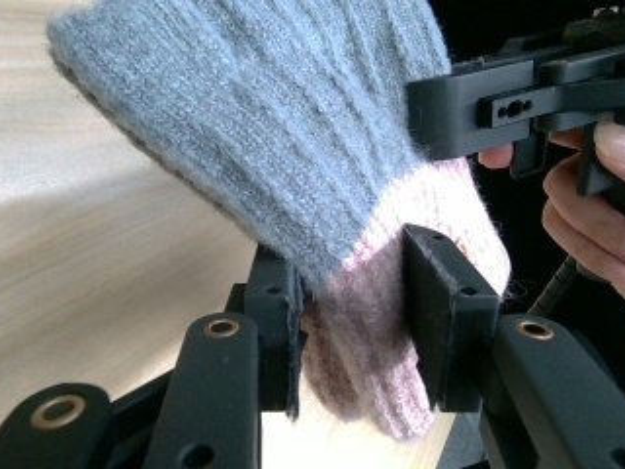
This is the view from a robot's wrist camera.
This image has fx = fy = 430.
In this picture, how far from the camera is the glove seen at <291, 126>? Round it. About 9 cm.
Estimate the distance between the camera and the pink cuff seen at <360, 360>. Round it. About 11 cm.
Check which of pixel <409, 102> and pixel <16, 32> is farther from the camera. Pixel <16, 32>.
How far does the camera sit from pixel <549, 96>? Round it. About 12 cm.
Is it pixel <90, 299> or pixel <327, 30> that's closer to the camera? Pixel <327, 30>.
